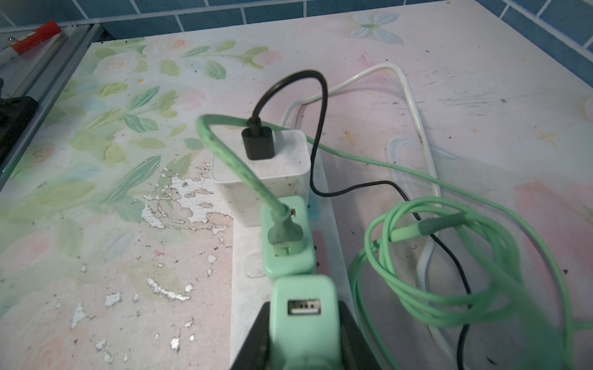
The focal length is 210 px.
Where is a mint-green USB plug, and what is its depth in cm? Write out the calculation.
Pixel: (305, 346)
Edges: (269, 322), (339, 322)
Span in pixels = 339 - 269 = 70 px
Physical span ~ 2.5 cm
Distance = focal length * physical span / span in pixels = 210 * 2.5 / 70 = 7.5 cm
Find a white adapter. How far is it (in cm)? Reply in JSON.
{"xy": [283, 171], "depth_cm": 11.1}
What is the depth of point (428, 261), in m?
0.171
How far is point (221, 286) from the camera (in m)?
0.167
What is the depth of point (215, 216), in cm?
19.6
